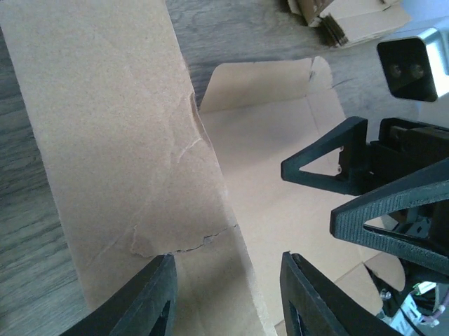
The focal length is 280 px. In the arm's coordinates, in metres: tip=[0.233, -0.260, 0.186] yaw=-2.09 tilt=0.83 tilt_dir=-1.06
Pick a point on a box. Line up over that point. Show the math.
Box: pixel (135, 175)
Where the gripper would land: (133, 252)
Error right in the picture ≈ -0.030 m
Error up in the picture ≈ 0.035 m
Picture right, in the arm's axes = (cos(yaw), sin(yaw)) = (cos(-2.09), sin(-2.09)) = (-0.496, -0.868)
Picture up, in the arm's axes = (-sin(yaw), cos(yaw)) = (0.868, -0.496)
Move = error right × picture right + error up × picture up = -0.030 × (-0.496, -0.868) + 0.035 × (0.868, -0.496) = (0.045, 0.009) m
New position = tip + move = (0.233, -0.260) + (0.045, 0.009) = (0.278, -0.251) m
Length of the move = √(0.045² + 0.009²) = 0.046 m
Lined up before the move (within 0.02 m)? 0.046 ≥ 0.02, so no
